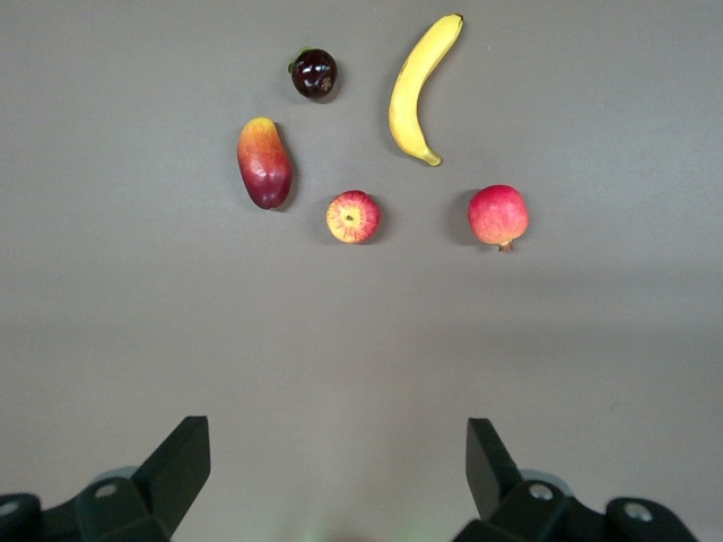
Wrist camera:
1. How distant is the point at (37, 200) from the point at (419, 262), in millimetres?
581 millimetres
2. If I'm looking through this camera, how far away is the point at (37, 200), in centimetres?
65.5 centimetres
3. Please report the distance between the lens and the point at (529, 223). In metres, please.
0.614 metres
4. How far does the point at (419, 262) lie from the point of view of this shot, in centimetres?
63.3 centimetres
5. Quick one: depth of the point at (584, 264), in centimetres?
61.7 centimetres
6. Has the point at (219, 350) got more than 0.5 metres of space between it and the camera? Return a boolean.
true
